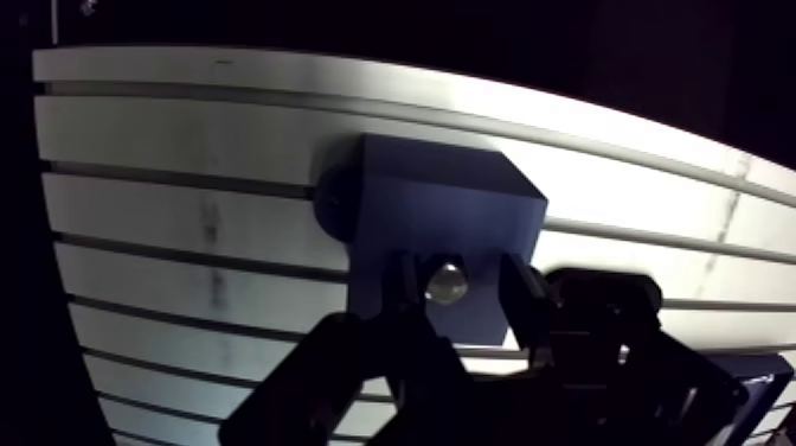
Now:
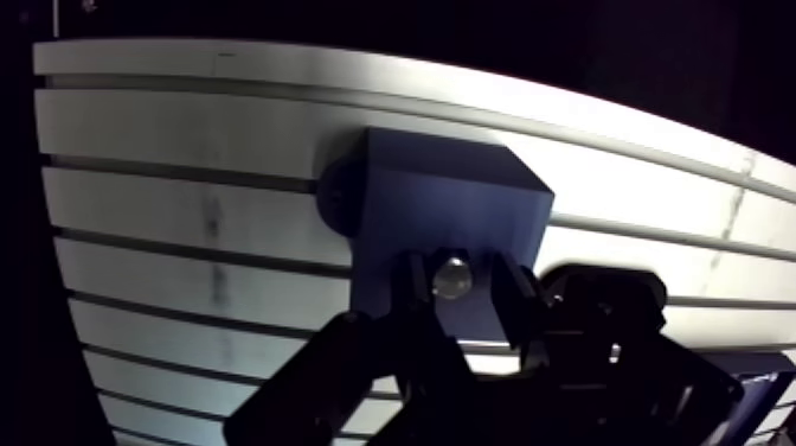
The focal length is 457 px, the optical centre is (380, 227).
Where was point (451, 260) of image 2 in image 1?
[446, 265]
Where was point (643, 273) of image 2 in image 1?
[638, 276]
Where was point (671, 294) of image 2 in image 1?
[666, 297]
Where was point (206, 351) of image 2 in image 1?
[205, 355]
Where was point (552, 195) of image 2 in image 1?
[545, 201]
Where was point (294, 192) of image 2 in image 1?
[291, 198]
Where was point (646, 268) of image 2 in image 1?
[641, 271]
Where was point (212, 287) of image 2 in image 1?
[211, 292]
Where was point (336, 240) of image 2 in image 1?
[334, 245]
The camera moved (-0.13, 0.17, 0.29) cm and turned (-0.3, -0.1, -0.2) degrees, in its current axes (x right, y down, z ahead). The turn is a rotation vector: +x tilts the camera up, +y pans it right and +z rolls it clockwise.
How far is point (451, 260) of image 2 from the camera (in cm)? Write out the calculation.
Match in image 1: (446, 265)
Lens distortion: small
Corrected for the turn = (446, 265) rotated by (0.3, 0.1, 0.2) degrees = (447, 263)
Shift in x = 447 - 451 = -4 px, too small to triangulate
Estimated depth ≈ 17.5 cm
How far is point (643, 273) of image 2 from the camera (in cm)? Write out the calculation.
Match in image 1: (638, 276)
Lens distortion: too large to triangulate
Estimated depth ≈ 26.9 cm
